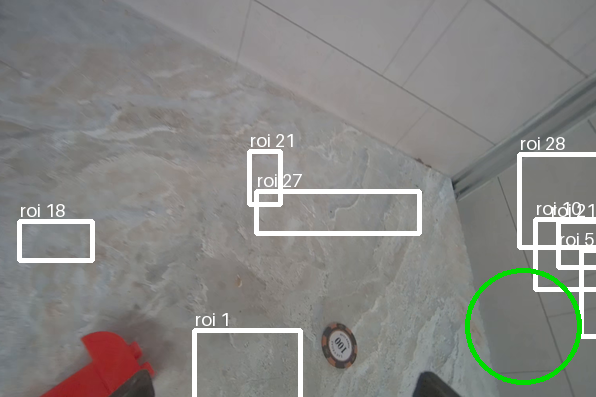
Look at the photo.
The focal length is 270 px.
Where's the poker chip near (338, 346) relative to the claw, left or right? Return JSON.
{"answer": "right"}
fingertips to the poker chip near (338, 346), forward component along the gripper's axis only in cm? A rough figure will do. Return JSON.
{"answer_cm": 13}
